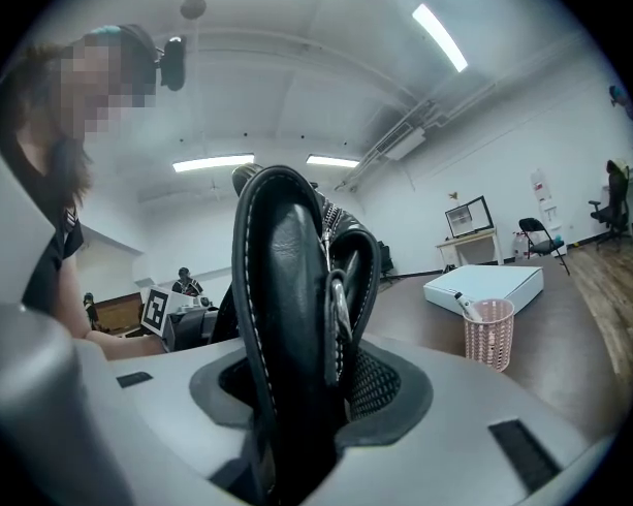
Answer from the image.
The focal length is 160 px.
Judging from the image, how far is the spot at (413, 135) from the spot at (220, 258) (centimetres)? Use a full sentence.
The spot at (220, 258) lies at a distance from the spot at (413, 135) of about 456.7 cm.
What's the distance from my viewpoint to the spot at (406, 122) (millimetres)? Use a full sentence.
The camera sees the spot at (406, 122) at a depth of 2134 mm.
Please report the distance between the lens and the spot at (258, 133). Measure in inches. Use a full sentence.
In camera coordinates, the spot at (258, 133) has a depth of 86.7 in.
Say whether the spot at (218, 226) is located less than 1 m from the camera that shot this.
no
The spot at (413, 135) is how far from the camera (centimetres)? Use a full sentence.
The range from the camera to the spot at (413, 135) is 233.8 cm.
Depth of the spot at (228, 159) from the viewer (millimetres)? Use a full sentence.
Looking through the camera, the spot at (228, 159) is about 1906 mm away.
